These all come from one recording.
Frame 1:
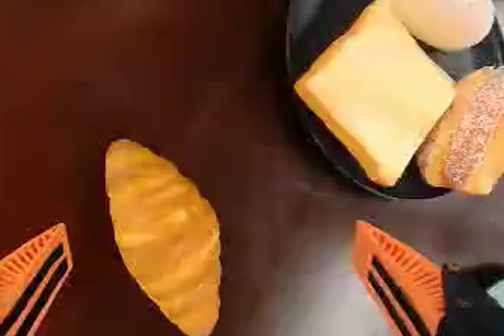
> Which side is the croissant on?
Left.
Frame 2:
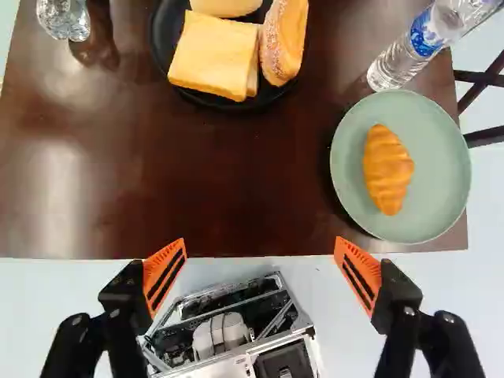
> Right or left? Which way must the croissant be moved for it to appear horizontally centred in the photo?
Left.
